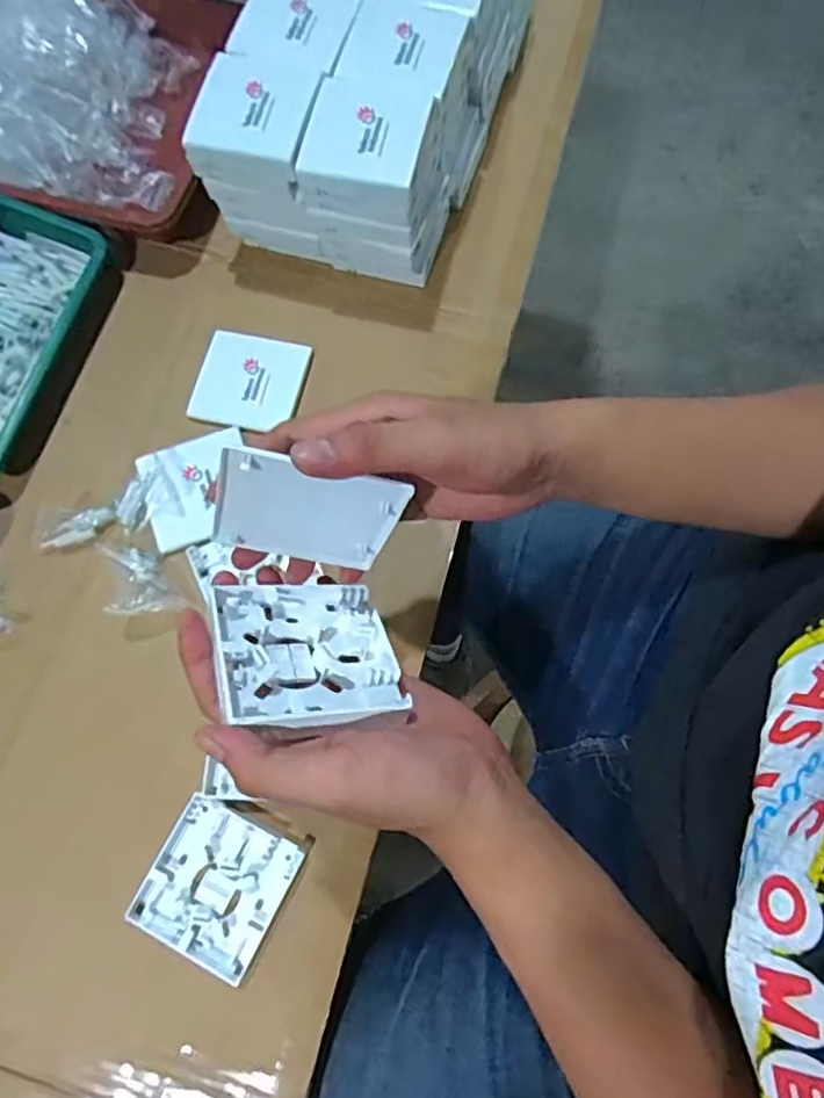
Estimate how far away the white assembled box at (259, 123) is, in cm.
49.9
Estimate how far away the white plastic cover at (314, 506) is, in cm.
32.7
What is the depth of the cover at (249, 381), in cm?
55.2
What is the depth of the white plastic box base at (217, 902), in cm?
43.7
